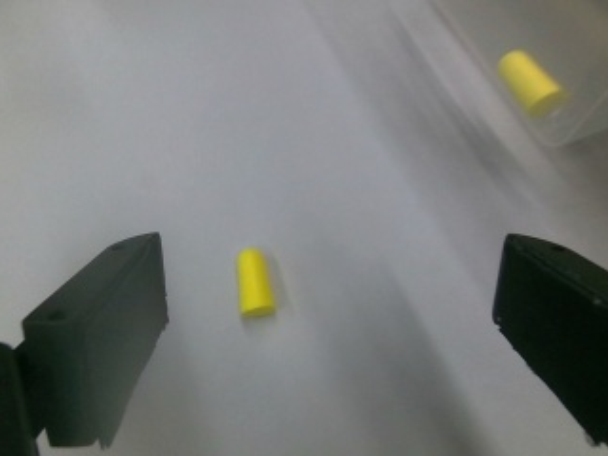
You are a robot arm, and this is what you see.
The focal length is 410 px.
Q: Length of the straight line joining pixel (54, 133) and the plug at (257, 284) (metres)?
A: 0.128 metres.
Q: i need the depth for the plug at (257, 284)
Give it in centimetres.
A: 14.6 centimetres.
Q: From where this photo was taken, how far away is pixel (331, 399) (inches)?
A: 5.5 inches.
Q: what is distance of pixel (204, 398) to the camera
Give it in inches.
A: 5.6 inches.
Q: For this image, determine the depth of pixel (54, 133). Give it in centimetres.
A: 19.0 centimetres.
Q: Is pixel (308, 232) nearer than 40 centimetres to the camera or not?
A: Yep.
